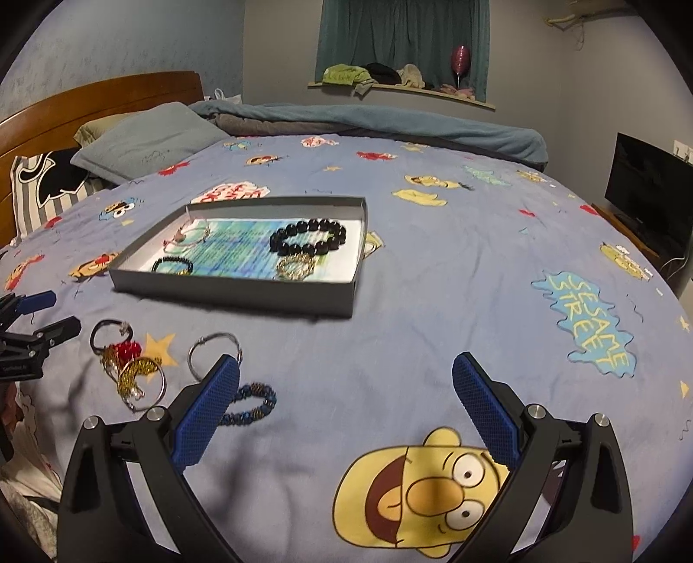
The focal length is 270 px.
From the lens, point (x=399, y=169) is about 0.617 metres away.
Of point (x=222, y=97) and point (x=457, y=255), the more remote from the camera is point (x=222, y=97).
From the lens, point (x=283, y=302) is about 0.209 metres away.
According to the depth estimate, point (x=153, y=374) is 0.168 metres from the camera.
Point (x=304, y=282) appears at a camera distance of 0.194 metres.
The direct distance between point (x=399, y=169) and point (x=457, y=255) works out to 0.413 metres.
